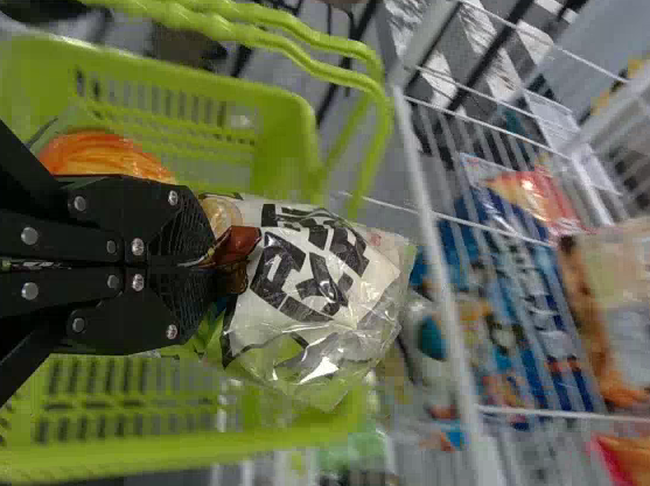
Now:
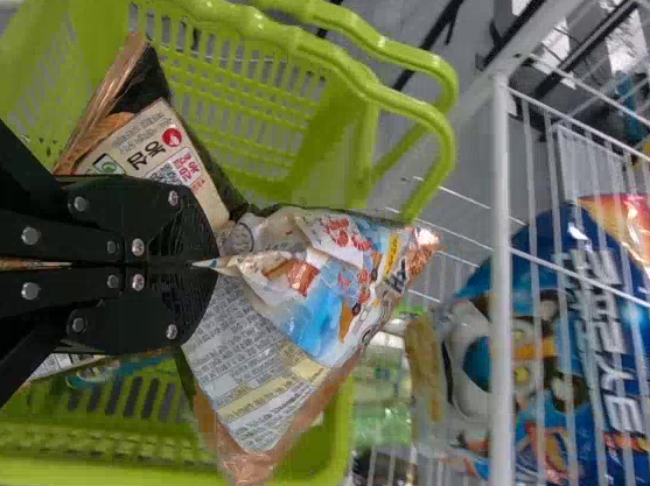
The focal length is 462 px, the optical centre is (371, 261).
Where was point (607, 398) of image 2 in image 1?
[541, 334]
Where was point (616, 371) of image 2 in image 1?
[543, 310]
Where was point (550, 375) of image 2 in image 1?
[492, 329]
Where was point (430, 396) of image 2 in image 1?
[394, 384]
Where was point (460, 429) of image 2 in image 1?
[425, 402]
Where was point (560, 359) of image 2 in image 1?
[497, 313]
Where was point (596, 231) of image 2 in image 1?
[502, 203]
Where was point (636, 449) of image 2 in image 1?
[574, 369]
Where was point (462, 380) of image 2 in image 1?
[419, 358]
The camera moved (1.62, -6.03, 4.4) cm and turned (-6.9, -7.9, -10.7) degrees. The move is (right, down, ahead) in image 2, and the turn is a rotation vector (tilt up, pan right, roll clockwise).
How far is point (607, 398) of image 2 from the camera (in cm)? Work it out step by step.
Match in image 1: (541, 334)
Lens distortion: small
With the camera's turn undone = (541, 334) rotated by (6.9, 7.9, 10.7) degrees = (601, 318)
Shift in y = 318 - 398 = -80 px
Pixels from centre = 318 - 261 = 57 px
Depth = (focal length * move down - pixels from centre * move ahead) / shift = (462 * (-6.03) - 57 * 4.4) / (-80) = (-2785.86 - 250.8) / (-80) = -3036.66 / (-80) = 38.0 cm
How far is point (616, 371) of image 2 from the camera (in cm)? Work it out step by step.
Match in image 1: (543, 310)
Lens distortion: small
With the camera's turn undone = (543, 310) rotated by (6.9, 7.9, 10.7) degrees = (610, 295)
Shift in y = 295 - 371 = -76 px
Pixels from centre = 295 - 261 = 34 px
Depth = (focal length * move down - pixels from centre * move ahead) / shift = (462 * (-6.03) - 34 * 4.4) / (-76) = (-2785.86 - 149.6) / (-76) = -2935.46 / (-76) = 38.6 cm
